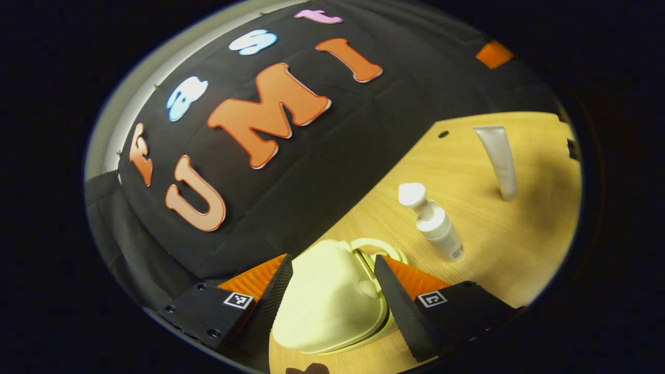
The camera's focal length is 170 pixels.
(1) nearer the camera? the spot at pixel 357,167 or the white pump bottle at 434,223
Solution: The white pump bottle at 434,223
